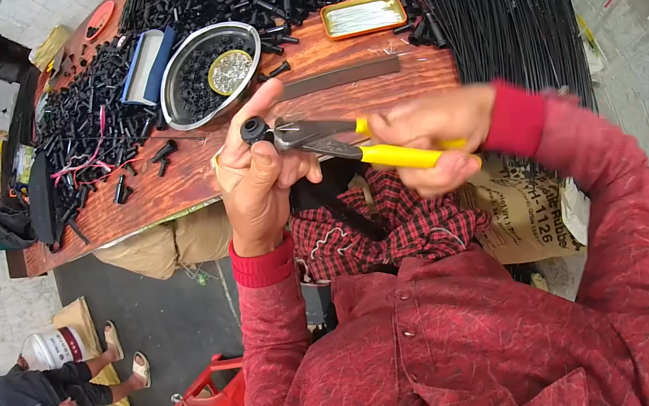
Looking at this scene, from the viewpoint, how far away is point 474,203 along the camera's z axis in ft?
2.876

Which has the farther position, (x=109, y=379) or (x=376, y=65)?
(x=109, y=379)

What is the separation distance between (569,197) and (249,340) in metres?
0.622

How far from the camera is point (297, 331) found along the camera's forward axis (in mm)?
349

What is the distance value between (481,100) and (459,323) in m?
0.198

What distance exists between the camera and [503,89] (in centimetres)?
20.4

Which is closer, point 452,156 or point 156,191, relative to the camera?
point 452,156

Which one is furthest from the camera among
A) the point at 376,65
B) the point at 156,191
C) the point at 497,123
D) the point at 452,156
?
the point at 156,191

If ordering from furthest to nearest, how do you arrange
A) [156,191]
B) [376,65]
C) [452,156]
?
[156,191] > [376,65] > [452,156]

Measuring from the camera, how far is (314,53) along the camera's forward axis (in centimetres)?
44.7

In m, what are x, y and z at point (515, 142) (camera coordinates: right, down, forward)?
(0.177, -0.053, 0.214)

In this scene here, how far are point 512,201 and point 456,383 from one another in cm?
74.0

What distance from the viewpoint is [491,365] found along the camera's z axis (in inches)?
6.20

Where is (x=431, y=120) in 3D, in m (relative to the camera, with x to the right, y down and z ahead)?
(0.079, -0.061, 0.193)

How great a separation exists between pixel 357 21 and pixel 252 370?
556 mm

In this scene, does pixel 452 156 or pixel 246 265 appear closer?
pixel 452 156

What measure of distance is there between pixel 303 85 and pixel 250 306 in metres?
0.354

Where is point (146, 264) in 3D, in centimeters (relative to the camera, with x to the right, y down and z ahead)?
(-69.5, 25.0, 93.8)

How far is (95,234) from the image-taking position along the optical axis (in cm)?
55.6

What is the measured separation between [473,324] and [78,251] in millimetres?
952

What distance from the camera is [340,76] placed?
438mm

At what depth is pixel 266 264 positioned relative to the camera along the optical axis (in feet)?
0.938

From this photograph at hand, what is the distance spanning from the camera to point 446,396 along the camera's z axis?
0.139 metres
